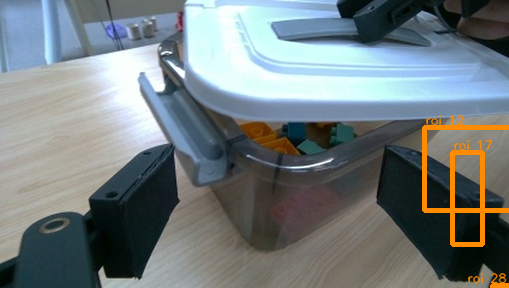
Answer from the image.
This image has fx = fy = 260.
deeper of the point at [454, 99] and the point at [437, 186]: point at [454, 99]
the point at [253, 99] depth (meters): 0.119
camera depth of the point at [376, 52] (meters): 0.176
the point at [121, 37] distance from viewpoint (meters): 2.027
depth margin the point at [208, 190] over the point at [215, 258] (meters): 0.046
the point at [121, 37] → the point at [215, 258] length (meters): 2.278
